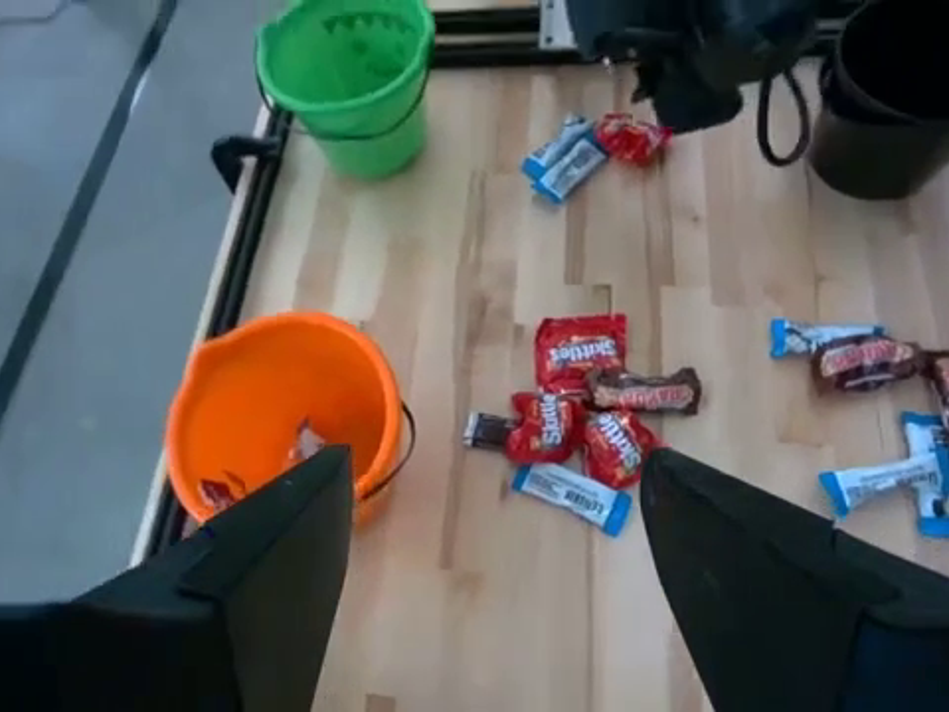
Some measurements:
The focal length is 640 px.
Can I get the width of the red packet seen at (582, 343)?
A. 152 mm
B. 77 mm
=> B
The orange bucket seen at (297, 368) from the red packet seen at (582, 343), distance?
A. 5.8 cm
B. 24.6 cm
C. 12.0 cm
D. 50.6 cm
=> B
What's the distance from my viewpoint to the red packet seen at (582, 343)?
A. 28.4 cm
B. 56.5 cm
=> B
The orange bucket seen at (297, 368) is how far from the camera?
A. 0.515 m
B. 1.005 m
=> A
